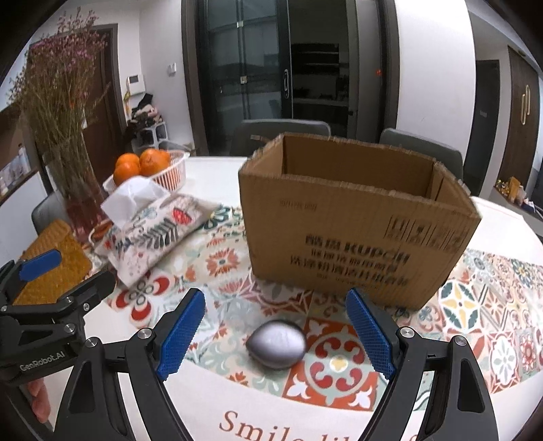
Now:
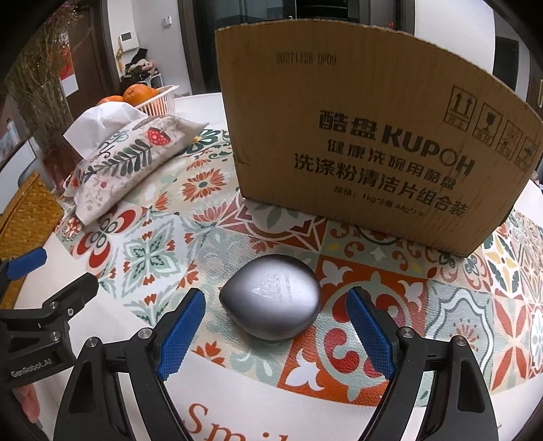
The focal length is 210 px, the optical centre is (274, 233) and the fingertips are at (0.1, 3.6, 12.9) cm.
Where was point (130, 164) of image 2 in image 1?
[161, 239]
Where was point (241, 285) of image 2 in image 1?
[258, 337]
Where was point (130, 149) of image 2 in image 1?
[160, 227]
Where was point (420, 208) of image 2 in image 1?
[375, 284]
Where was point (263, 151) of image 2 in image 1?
[270, 252]
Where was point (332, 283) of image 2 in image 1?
[315, 335]
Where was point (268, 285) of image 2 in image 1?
[274, 336]
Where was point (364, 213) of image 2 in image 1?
[337, 287]
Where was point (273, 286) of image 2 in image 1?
[277, 336]
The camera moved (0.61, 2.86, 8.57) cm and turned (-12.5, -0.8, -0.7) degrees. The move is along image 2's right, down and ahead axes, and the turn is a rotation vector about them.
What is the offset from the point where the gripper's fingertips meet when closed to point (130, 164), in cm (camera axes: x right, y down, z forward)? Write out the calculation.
Match in image 1: (161, 239)
Lens distortion: too large to triangulate
Depth ~ 20.1 cm
Right of the camera ~ -17.7 cm
Down from the camera ~ -8.5 cm
Offset = (right, down, depth) - fingertips = (-17.7, -8.5, 20.1) - (0.1, 3.6, 12.9) = (-17.8, -12.1, 7.2) cm
Would closing now pinch that exact spot? no
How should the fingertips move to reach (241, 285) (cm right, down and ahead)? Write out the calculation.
Match in image 1: (258, 337)
Lens distortion: small
Without the rotation = (258, 337) rotated by (12.5, 0.8, 0.7) degrees = (261, 285)
Parallax in x = 261 - 241 = 20 px
Pixels from centre = 261 - 274 = -13 px
Depth = (focal length * move right - pixels from centre * move ahead) / parallax = (210 * 0.61 - (-13) * 8.57) / 20 = (128.1 - (-111.41)) / 20 = 239.51 / 20 = 12.0 cm
Right of the camera = (x - centre x) * depth / focal length = (241 - 274) * 12.0 / 210 = -1.9 cm
Down from the camera = (y - centre y) * depth / focal length = (285 - 233) * 12.0 / 210 = 3.0 cm
Offset = (right, down, depth) - fingertips = (-1.9, 3.0, 12.0) - (0.1, 3.6, 12.9) = (-2.0, -0.6, -0.9) cm
Would closing now pinch that exact spot? maybe
